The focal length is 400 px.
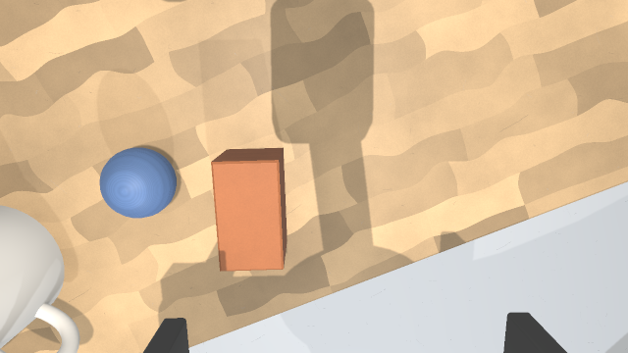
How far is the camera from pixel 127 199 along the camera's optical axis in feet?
0.742

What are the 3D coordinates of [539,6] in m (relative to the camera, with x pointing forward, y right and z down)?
(0.248, 0.138, -0.104)

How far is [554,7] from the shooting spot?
24.9cm

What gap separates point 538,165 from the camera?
0.886ft

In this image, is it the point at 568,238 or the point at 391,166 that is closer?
the point at 391,166

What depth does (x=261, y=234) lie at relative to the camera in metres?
0.227

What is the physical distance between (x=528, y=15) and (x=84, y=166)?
297 millimetres

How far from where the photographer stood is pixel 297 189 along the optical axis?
0.270 metres

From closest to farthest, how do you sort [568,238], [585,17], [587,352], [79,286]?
1. [585,17]
2. [79,286]
3. [568,238]
4. [587,352]

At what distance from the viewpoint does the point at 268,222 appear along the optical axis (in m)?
0.225

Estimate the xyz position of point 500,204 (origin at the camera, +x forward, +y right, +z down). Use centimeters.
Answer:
(27.5, 12.7, 1.9)

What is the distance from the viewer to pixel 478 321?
3.446ft

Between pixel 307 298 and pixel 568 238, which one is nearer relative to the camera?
pixel 307 298

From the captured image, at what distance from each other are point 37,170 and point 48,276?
0.227 ft

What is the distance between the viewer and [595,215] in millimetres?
994

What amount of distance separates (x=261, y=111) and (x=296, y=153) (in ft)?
0.116

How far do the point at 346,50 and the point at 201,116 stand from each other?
101mm
